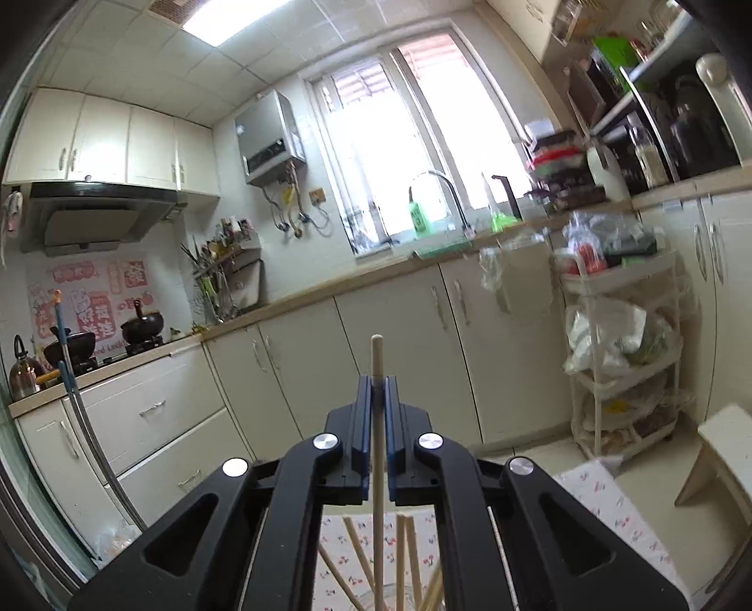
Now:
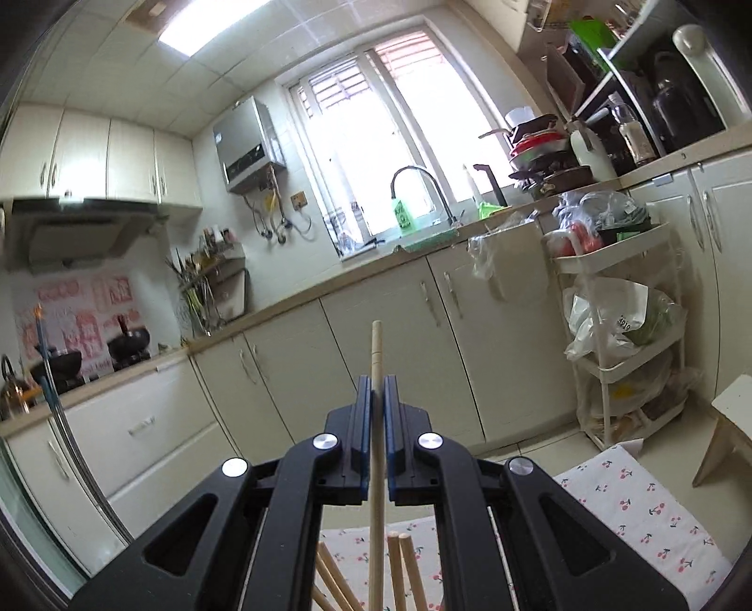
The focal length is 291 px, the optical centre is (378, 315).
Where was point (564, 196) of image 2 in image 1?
[575, 215]
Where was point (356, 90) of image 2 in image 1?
[378, 87]
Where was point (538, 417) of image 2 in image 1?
[534, 424]
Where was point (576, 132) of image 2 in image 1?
[593, 149]
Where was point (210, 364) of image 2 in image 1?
[222, 352]
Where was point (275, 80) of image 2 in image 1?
[298, 74]
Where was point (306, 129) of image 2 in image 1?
[327, 124]
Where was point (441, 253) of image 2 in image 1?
[453, 262]
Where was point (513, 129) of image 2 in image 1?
[532, 142]
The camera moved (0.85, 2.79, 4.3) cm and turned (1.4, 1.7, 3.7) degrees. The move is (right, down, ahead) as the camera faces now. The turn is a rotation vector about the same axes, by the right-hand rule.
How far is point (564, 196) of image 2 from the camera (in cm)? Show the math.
Same point in image 1: (575, 215)
Lens distortion: too large to triangulate
Depth ≈ 62.4 cm
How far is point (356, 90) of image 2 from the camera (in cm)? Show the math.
Same point in image 1: (378, 87)
Lens distortion: too large to triangulate
Depth ≈ 141.4 cm
